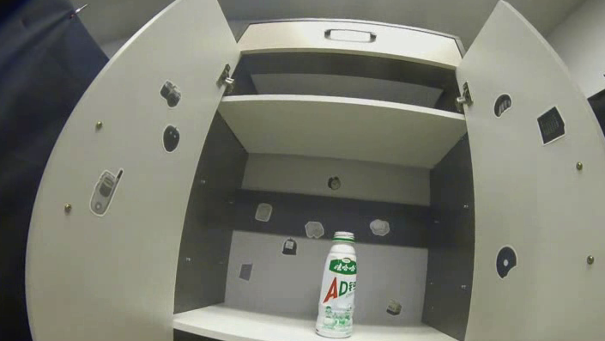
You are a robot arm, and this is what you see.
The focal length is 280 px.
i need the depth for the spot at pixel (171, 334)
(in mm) 333 mm.
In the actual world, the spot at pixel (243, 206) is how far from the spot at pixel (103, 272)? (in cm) 49.2 cm.
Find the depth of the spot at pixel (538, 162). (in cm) 23.2 cm.
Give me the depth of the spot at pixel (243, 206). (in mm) 718 mm.
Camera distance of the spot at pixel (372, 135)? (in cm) 57.6 cm.
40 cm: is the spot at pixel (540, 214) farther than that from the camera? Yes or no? No.
